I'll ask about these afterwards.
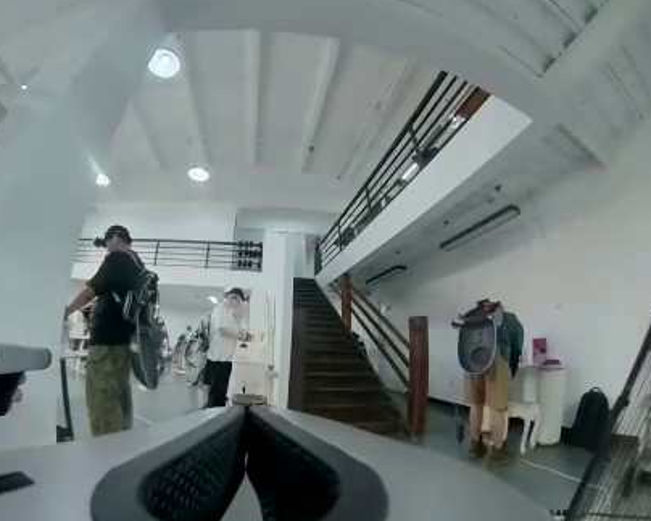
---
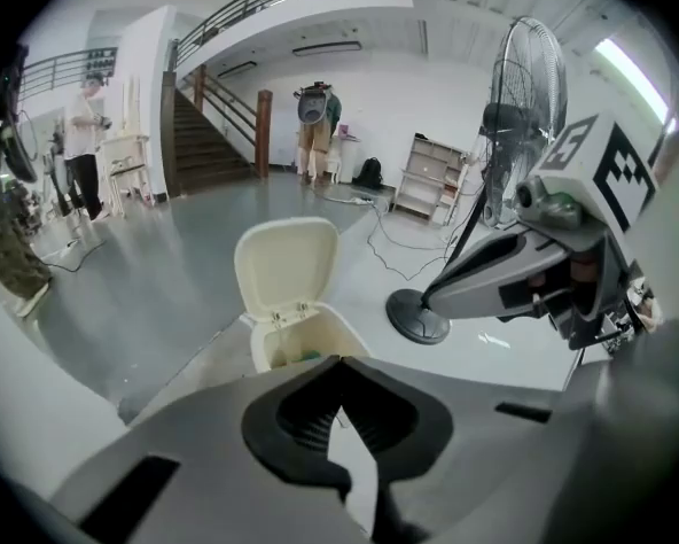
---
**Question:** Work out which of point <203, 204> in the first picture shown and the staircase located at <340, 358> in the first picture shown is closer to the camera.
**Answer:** Closer: the staircase located at <340, 358> in the first picture shown

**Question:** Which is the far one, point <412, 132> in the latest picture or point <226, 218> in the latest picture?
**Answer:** Point <412, 132> in the latest picture.

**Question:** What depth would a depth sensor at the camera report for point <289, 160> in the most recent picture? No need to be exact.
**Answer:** The camera is 3.3 metres from point <289, 160> in the most recent picture.

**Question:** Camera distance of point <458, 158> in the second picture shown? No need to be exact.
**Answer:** 2.1 metres or so.

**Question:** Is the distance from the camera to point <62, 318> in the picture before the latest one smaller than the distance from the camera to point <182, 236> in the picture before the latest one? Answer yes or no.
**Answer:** yes

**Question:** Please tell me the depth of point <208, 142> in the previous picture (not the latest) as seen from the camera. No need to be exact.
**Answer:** Roughly 5.5 metres from the viewpoint.

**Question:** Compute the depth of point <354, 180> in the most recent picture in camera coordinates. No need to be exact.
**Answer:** Looks like 2.9 metres.

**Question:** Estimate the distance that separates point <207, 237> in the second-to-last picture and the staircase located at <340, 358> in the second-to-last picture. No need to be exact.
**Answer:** Approximately 4.4 metres.

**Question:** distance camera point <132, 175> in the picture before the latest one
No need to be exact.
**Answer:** About 5.3 metres from the camera.

